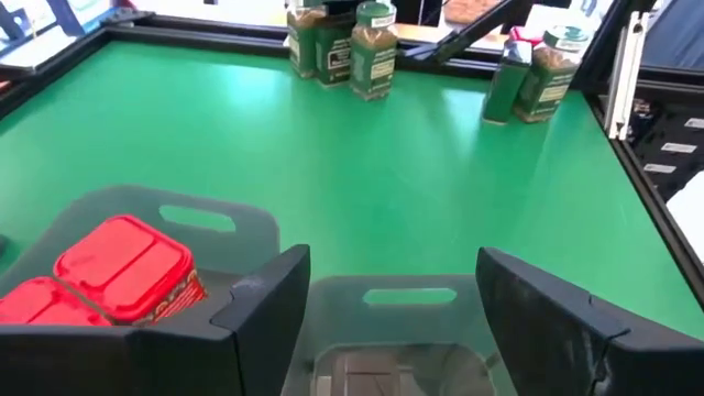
Along the approach direction, how far must the gripper still advance to reach the green-lidded jar at [375, 37]? 35.0 centimeters
camera view, up or down, to get the fingers pointed at the green-lidded jar at [375, 37] up
